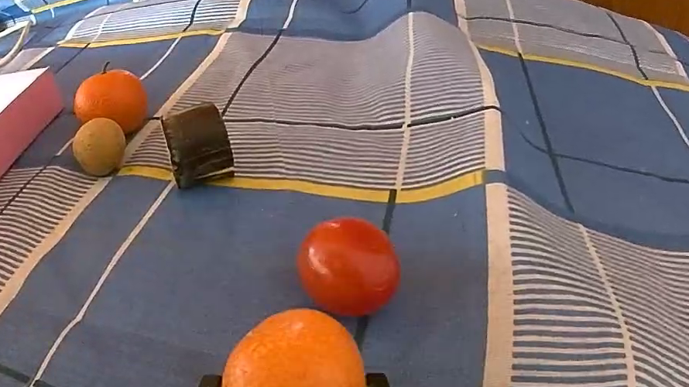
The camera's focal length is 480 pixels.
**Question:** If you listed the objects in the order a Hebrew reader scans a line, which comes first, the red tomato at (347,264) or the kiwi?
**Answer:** The red tomato.

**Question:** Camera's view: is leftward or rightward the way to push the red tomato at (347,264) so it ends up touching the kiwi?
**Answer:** Leftward.

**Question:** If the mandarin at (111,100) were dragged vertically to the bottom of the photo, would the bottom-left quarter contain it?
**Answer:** Yes.

